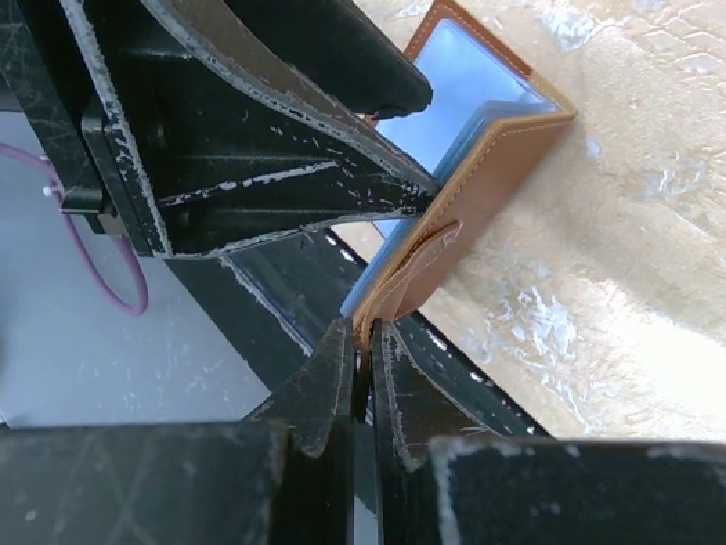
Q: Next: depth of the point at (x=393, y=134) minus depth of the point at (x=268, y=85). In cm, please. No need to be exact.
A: About 13 cm
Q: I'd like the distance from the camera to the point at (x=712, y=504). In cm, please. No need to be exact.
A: About 3 cm
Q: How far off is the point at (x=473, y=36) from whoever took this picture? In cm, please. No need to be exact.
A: About 23 cm
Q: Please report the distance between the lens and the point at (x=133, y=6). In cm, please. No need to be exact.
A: About 10 cm
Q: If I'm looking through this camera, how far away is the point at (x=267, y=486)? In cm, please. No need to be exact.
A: About 3 cm
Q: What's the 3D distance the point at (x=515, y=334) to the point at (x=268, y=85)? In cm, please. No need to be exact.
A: About 17 cm
